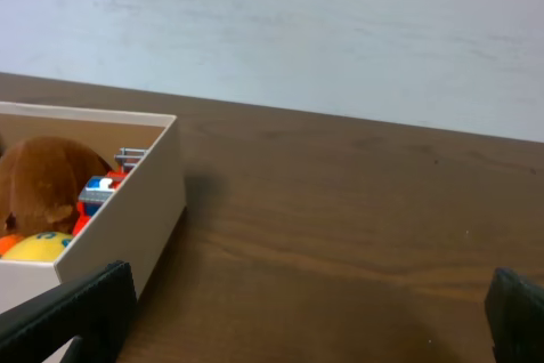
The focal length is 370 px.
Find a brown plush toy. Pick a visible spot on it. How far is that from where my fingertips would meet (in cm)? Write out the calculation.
Where the fingertips would meet: pixel (303, 295), depth: about 9.5 cm
Brown plush toy: pixel (46, 168), depth: about 28.7 cm
Forward = object depth - fingertip depth = 28.7 - 9.5 = 19.2 cm
Right of the fingertips: about -20.2 cm
Down from the fingertips: about -2.8 cm
Total distance = sqrt(forward^2 + right^2 + down^2) = sqrt(19.2^2 + (-20.2)^2 + (-2.8)^2) = 28.0 cm
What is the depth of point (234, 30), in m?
0.57
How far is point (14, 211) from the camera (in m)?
0.27
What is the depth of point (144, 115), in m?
0.33
